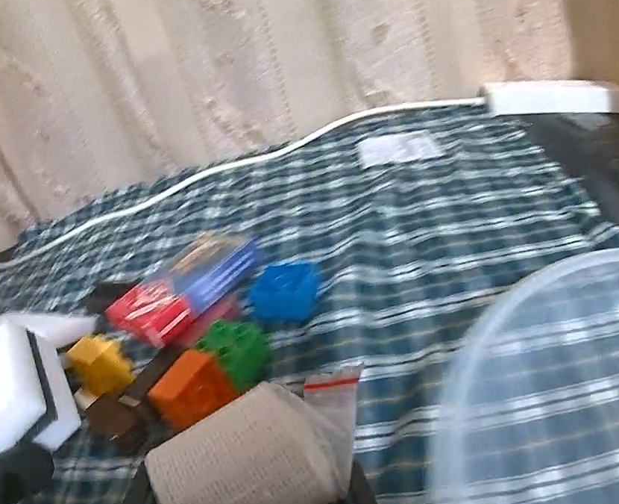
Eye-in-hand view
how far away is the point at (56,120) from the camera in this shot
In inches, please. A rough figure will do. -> 20
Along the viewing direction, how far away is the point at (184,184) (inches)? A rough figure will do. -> 20
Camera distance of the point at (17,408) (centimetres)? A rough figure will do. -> 12
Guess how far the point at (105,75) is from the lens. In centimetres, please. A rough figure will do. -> 46
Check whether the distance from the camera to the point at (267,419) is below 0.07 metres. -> nope
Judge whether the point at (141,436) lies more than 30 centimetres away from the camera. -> nope
